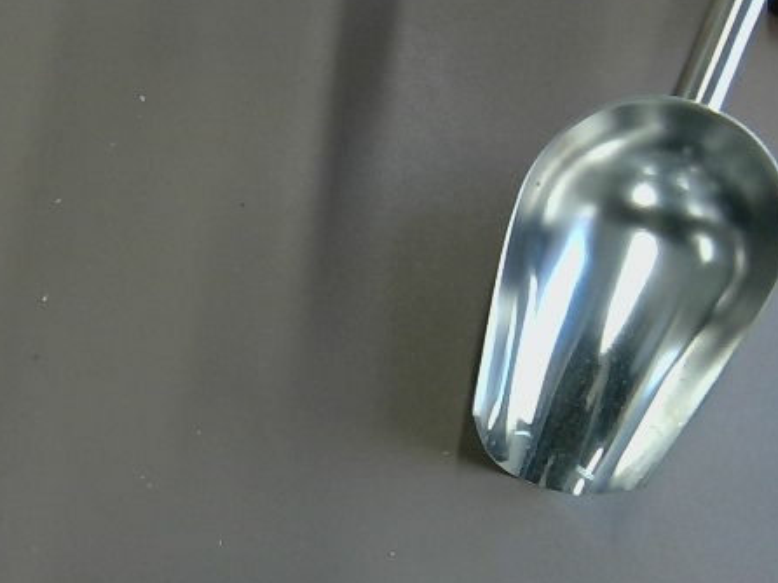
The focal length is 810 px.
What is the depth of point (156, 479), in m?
0.320
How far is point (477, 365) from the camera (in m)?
0.324
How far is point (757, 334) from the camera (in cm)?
32.2
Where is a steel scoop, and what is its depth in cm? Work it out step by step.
Location: (649, 240)
Edge pixels: (542, 153), (767, 294)
Apparent size = sqrt((767 - 542)^2 + (294 - 153)^2) = 266 px
True size ≈ 9.5 cm
Distance from the camera = focal length * true size / apparent size = 810 * 9.5 / 266 = 28.9 cm
